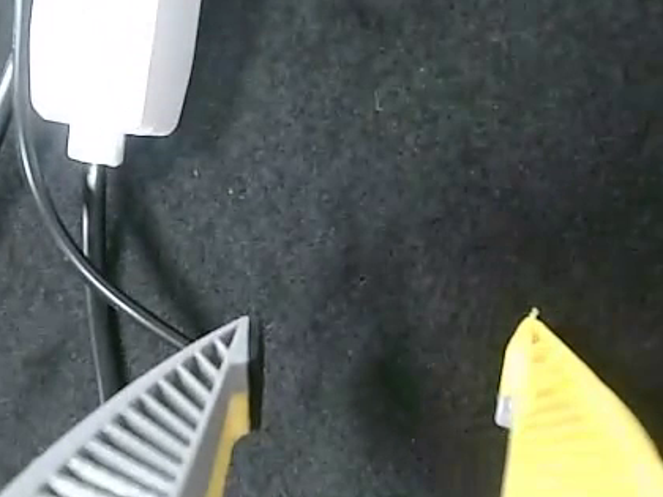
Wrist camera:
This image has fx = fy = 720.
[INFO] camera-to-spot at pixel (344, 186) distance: 14.4 centimetres
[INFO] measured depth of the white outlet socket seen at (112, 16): 13.9 centimetres
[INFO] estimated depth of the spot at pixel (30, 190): 15.9 centimetres
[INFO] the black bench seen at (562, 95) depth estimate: 13.1 centimetres
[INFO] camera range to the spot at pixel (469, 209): 13.6 centimetres
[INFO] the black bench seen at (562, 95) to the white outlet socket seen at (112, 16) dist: 8.7 centimetres
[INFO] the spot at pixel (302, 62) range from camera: 14.7 centimetres
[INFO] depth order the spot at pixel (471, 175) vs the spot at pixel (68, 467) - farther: the spot at pixel (471, 175)
